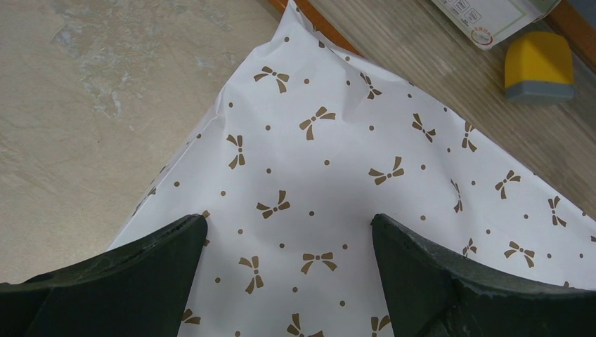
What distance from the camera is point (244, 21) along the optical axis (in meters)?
0.236

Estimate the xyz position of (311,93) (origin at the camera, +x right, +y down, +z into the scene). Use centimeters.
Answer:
(0.5, -3.9, 14.9)

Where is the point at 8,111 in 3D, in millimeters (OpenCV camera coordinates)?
(-203, -42, 208)

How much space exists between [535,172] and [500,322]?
0.269 metres

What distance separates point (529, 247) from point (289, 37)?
0.174 metres

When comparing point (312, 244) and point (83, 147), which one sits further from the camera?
point (83, 147)

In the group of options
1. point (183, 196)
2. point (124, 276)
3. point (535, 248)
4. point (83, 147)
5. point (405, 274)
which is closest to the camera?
point (124, 276)

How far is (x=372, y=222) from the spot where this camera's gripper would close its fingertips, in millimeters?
42

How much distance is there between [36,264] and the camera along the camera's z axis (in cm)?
20.4

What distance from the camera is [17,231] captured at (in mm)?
203

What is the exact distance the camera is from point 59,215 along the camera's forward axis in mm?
208

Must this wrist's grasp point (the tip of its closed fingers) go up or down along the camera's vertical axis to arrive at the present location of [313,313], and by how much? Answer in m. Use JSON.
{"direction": "down", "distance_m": 0.044}

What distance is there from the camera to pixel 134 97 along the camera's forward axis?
0.723 ft

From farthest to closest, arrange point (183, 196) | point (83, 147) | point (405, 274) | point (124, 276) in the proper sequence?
point (83, 147) → point (183, 196) → point (405, 274) → point (124, 276)

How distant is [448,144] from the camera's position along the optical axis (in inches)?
6.66

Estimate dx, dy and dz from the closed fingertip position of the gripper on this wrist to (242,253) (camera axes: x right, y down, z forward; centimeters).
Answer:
(-2.1, 1.4, -0.6)

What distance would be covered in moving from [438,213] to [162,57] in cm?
21.7

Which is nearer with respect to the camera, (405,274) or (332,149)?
(405,274)

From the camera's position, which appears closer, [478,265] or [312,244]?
[478,265]

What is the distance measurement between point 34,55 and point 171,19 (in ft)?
0.320

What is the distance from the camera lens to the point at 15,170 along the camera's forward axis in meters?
0.206

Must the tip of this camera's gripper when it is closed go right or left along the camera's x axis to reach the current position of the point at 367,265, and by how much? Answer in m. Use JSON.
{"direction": "right", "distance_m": 0.040}

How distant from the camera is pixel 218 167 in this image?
14.4 centimetres

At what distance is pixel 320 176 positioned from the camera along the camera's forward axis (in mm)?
146

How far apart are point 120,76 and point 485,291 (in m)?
0.252

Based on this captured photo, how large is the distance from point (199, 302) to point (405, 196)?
111 mm

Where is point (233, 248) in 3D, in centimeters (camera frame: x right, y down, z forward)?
(-3.2, 3.6, 14.2)
